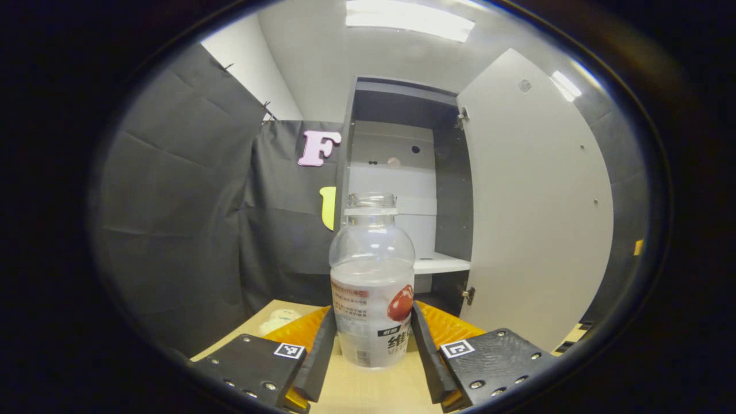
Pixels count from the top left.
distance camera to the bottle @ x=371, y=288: 10 cm
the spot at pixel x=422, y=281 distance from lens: 69 cm
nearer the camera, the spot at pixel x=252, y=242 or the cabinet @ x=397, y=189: the cabinet @ x=397, y=189
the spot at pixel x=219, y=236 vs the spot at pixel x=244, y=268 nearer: the spot at pixel x=219, y=236
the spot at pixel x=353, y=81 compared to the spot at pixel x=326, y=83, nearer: the spot at pixel x=353, y=81
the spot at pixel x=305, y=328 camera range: 9 cm
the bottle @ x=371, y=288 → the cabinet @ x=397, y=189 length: 70 cm
